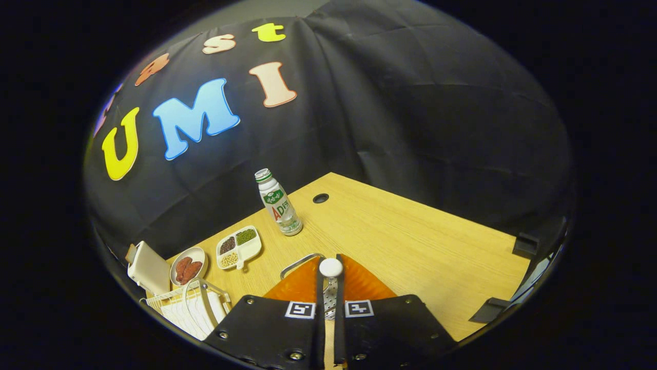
1. Which is further off, pixel (332,82) or pixel (213,288)?
Pixel (332,82).
2. camera to pixel (264,258) distance pls
37.7 centimetres.
3. Determine the distance from pixel (191,174) to pixel (332,82).
85.1 centimetres.
4. Depth to pixel (452,226), please.
29.6 centimetres.
